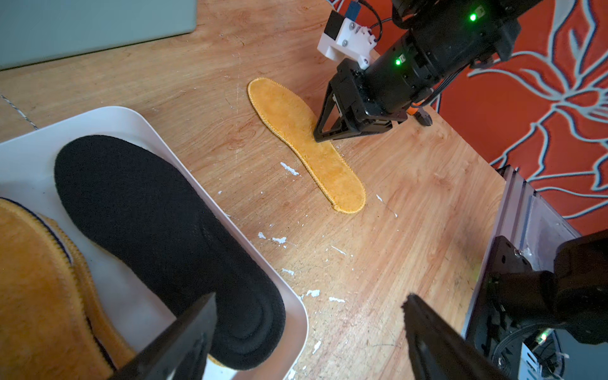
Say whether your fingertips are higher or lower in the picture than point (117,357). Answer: higher
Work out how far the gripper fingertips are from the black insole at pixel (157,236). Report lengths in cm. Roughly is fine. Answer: 15
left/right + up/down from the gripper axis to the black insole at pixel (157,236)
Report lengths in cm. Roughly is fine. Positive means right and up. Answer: [-12, -3]
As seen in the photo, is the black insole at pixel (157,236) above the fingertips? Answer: yes
